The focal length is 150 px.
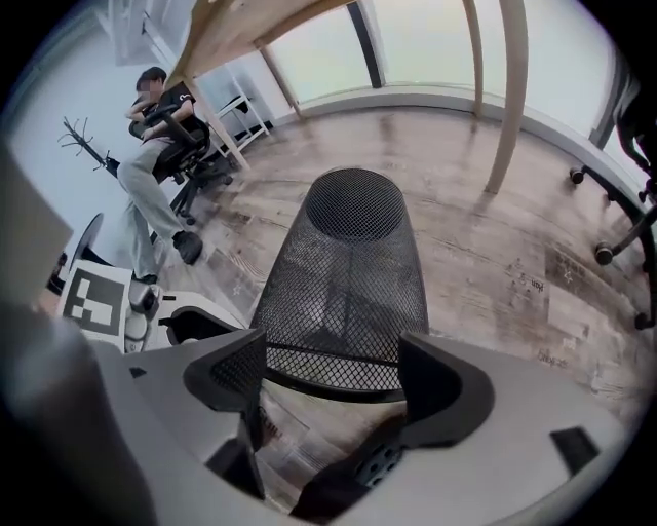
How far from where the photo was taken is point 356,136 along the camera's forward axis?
0.619 m

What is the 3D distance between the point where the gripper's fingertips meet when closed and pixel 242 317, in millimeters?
402

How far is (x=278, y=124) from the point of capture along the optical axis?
3.939 ft

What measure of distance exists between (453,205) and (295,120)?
1.486 m

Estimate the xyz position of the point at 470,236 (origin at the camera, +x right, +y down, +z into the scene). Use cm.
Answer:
(32.5, -5.1, 28.6)

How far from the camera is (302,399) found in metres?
0.258

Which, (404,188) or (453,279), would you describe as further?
(404,188)

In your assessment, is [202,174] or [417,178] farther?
[202,174]

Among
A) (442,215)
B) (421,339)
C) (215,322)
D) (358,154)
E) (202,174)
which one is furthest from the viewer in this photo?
(202,174)

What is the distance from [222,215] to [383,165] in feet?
2.634

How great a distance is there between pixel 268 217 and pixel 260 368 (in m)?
0.558

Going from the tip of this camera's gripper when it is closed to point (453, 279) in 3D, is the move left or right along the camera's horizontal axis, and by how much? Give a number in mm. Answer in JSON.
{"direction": "right", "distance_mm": 259}

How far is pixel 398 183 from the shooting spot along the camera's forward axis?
415 millimetres

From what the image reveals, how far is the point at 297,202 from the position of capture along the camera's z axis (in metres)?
0.525

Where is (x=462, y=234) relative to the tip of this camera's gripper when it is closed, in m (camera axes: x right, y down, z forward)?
(0.313, -0.109, 0.188)

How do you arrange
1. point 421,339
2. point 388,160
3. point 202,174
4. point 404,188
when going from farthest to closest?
point 202,174 > point 388,160 > point 404,188 > point 421,339

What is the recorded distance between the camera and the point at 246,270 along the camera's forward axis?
0.469 metres

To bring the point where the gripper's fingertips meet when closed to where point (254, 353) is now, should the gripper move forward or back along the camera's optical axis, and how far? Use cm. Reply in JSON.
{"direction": "back", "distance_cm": 4.0}

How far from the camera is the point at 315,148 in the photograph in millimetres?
682

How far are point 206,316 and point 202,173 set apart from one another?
1.320m

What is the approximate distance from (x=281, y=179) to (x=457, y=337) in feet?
2.641

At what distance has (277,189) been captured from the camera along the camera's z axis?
2.016ft

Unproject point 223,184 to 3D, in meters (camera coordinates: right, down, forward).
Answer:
(-0.802, -0.557, 0.961)

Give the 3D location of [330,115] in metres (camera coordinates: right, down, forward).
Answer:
(-0.004, -1.040, 0.889)

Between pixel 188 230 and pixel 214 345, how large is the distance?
1.263 metres

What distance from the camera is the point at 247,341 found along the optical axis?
6.3 cm

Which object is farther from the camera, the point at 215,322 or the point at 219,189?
the point at 219,189
